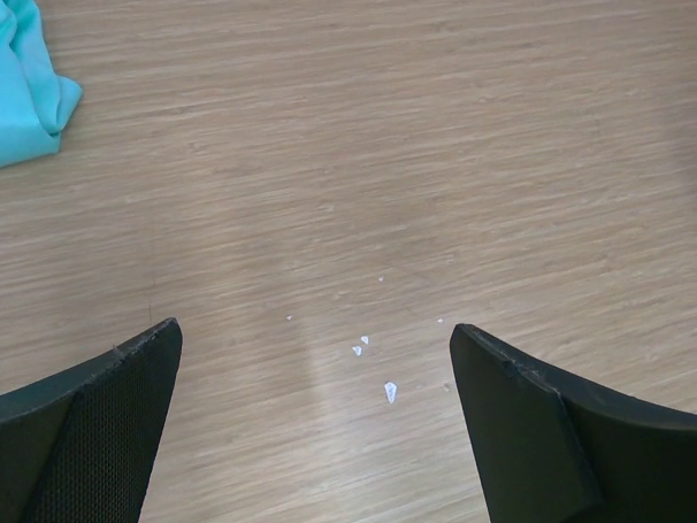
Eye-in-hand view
### Does the cloth at [18, 106] lie left or right of the jaws? Format: JSON
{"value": "left"}

### What's the approach-axis offset to the cloth at [18, 106] from the fingertips? Give it in centimetres. Format: JSON
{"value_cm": 20.7}

